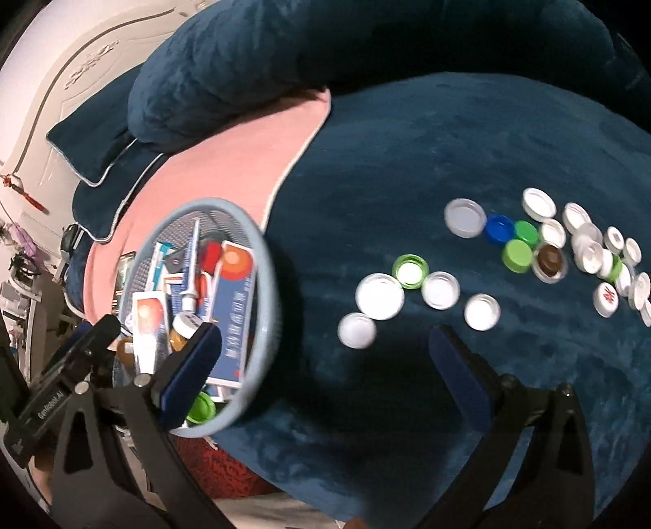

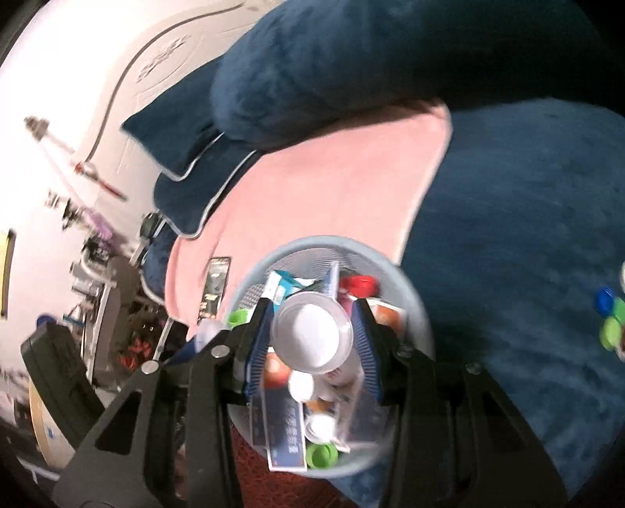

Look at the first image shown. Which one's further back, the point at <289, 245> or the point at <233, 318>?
The point at <289, 245>.
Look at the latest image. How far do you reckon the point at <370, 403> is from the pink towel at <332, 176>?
341 mm.
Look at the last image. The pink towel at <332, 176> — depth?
384 mm.
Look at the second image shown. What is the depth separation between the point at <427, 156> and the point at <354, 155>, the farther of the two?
80 mm.
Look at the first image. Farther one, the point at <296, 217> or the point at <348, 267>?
The point at <296, 217>.
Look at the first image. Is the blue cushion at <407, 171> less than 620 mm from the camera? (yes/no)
Yes.
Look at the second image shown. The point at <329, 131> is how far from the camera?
438 mm.
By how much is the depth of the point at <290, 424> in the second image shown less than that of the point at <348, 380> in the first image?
63 mm.
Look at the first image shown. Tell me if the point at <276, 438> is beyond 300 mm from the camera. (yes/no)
No.
